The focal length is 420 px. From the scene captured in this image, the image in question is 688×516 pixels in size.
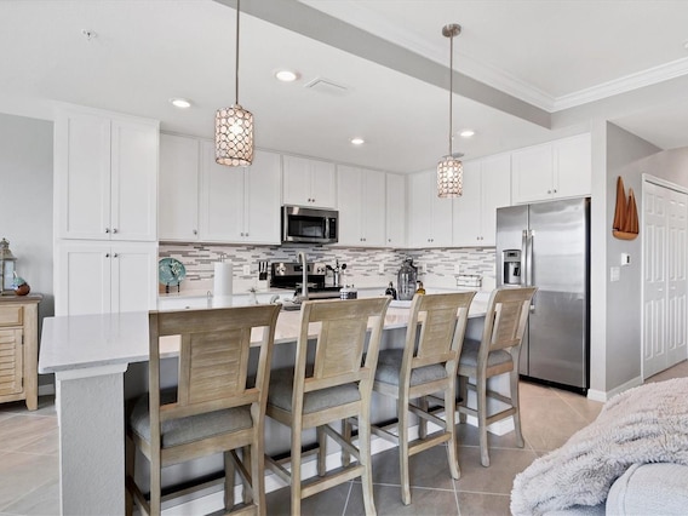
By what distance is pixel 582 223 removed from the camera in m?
3.58

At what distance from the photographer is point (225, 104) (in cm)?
308

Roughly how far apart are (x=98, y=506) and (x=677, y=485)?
1564mm

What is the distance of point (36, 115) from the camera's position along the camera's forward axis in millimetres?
3498

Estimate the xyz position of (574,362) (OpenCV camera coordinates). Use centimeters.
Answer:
(200, 91, 366)

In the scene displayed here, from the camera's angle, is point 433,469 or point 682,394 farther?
point 433,469

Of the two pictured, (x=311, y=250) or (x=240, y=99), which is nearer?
(x=240, y=99)

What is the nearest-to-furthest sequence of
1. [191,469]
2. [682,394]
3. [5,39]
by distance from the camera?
[682,394], [191,469], [5,39]

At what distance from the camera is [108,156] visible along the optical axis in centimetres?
326

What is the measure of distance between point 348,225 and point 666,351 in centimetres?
368

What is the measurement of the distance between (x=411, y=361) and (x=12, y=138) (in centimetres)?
374

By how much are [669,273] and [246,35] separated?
4.76m

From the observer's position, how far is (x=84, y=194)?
10.4ft

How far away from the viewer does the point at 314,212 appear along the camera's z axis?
4.62 m

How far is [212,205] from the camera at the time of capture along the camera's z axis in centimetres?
403

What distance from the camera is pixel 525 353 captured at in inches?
159

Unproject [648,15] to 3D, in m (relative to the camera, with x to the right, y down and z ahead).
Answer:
(1.74, -1.38, 2.40)

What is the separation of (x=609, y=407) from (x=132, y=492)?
5.29 feet

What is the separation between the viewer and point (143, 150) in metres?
3.41

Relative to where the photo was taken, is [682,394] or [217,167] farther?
[217,167]

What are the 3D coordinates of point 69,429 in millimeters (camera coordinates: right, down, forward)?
(-857, 535, 1330)

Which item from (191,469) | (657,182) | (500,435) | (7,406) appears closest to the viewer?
(191,469)

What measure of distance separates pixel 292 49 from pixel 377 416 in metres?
2.14
